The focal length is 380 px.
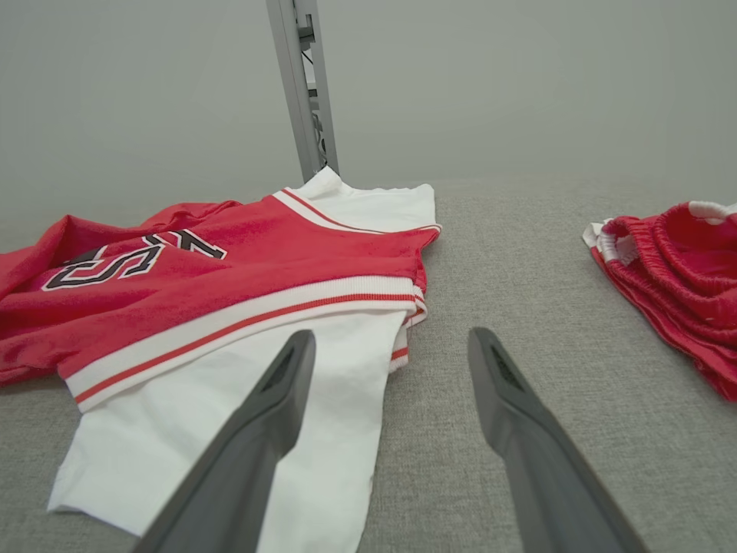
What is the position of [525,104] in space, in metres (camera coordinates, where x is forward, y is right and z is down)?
(0.624, 0.256, -0.279)

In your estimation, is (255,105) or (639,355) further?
(255,105)

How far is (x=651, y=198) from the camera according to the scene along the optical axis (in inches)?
13.33

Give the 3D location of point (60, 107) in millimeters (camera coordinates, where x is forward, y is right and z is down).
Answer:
(634, -495, -272)

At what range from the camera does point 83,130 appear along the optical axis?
0.653m

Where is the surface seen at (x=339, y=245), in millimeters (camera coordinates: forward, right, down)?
(258, -19, -21)

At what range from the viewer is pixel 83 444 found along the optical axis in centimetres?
15.4

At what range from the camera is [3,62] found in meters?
0.596

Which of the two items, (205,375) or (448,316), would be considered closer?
(205,375)

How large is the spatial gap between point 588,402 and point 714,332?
0.241 feet

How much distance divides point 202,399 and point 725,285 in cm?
24.5

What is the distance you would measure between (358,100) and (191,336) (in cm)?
56.2

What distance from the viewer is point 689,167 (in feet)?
2.170

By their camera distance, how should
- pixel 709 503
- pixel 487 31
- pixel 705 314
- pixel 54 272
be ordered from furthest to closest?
pixel 487 31 → pixel 54 272 → pixel 705 314 → pixel 709 503

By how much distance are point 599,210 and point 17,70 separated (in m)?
0.832

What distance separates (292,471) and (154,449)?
59 mm

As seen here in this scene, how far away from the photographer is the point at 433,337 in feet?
0.644

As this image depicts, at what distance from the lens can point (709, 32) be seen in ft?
1.784

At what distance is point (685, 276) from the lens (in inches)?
7.41

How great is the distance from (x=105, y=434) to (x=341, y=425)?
0.100m

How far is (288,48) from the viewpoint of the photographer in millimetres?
594

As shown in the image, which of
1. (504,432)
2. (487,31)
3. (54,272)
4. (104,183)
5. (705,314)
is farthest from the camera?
(104,183)
